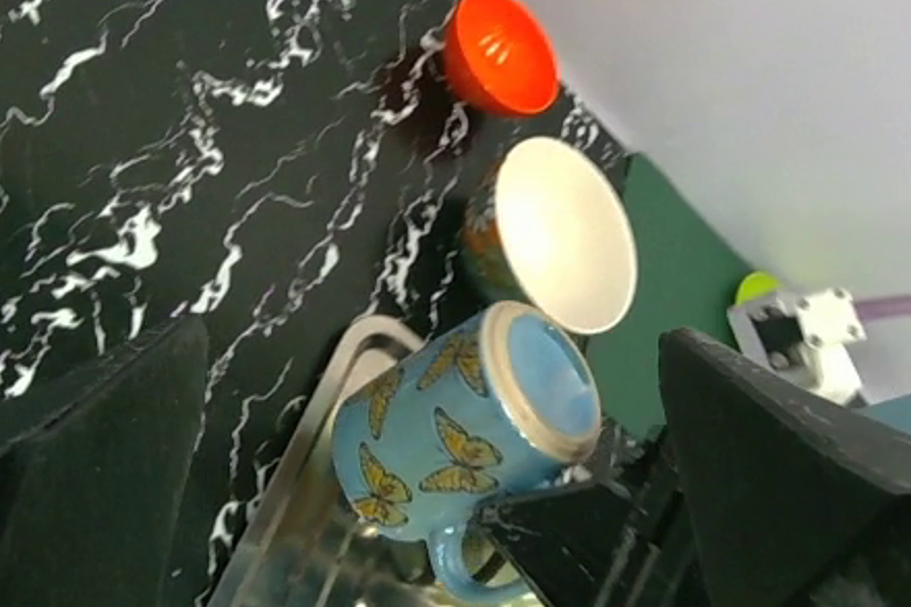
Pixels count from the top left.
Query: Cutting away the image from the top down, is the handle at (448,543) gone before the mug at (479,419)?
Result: no
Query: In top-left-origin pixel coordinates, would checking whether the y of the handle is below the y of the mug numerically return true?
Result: no
